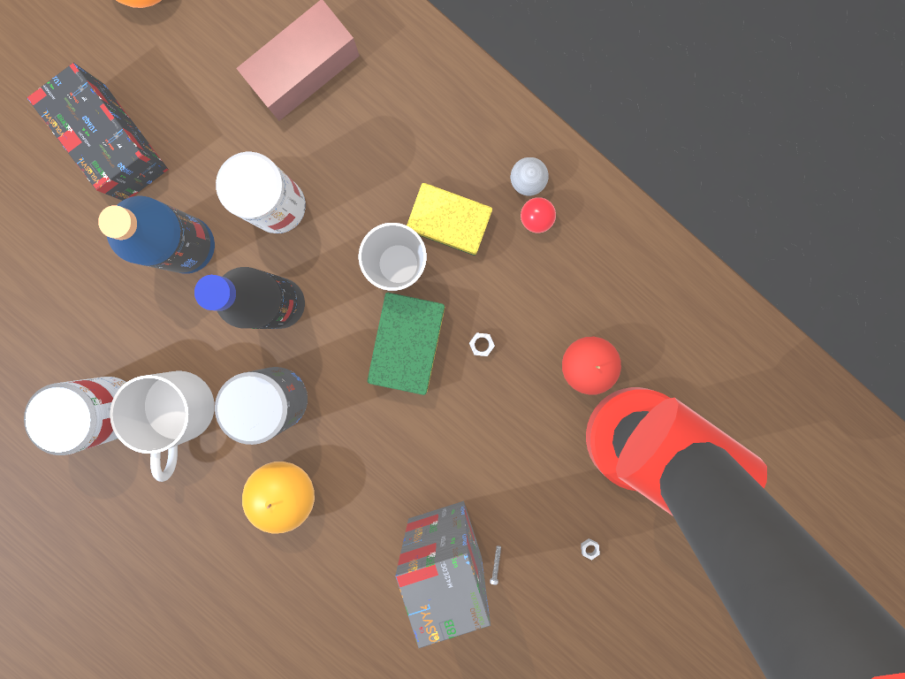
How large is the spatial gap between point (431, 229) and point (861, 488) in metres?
0.586

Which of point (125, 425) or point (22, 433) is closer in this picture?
point (125, 425)

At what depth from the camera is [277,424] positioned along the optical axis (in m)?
0.716

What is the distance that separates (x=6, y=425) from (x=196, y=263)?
30.0cm

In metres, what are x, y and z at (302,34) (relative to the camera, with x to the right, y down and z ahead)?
(-0.164, -0.333, 0.770)

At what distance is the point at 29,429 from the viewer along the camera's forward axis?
71.6 cm

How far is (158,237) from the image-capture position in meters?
0.689

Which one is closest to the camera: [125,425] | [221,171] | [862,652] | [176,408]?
[862,652]

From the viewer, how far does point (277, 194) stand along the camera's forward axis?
70.3 cm

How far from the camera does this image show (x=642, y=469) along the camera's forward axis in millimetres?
601

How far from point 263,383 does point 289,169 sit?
265 mm

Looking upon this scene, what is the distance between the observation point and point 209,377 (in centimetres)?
82.5

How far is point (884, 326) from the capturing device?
1579mm

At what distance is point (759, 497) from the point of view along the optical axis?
0.471m

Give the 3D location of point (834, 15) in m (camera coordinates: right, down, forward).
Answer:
(0.850, -0.721, 1.570)

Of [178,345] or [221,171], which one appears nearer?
[221,171]

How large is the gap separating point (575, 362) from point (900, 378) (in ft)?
3.896
